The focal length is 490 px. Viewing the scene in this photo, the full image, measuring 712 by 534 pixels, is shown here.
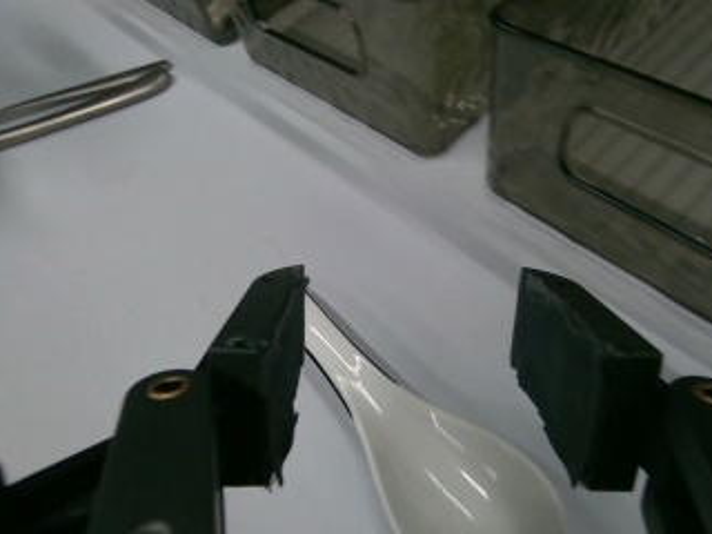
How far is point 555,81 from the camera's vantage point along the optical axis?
14.1cm

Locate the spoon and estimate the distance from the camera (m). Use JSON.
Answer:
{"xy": [426, 443], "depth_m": 0.139}

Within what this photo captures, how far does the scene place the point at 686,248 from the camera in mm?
143

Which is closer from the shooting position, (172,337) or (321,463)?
(321,463)

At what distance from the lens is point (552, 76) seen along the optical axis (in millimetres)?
141

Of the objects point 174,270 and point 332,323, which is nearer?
point 332,323

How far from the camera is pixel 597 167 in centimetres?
20.0

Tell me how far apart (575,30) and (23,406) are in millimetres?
265

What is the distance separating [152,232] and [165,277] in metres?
0.029

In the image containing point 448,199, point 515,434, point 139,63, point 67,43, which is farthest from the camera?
point 67,43

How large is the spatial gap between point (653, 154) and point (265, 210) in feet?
0.553

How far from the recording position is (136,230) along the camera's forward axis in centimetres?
23.4

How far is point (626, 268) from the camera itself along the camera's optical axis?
0.557 ft

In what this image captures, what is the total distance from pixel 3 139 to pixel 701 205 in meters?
0.364

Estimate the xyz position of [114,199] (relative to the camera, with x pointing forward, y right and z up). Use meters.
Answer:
(0.250, -0.124, 0.035)

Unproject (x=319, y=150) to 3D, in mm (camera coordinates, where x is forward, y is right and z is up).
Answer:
(238, -18, 57)

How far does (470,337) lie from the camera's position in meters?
0.172

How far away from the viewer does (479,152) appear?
0.714 ft
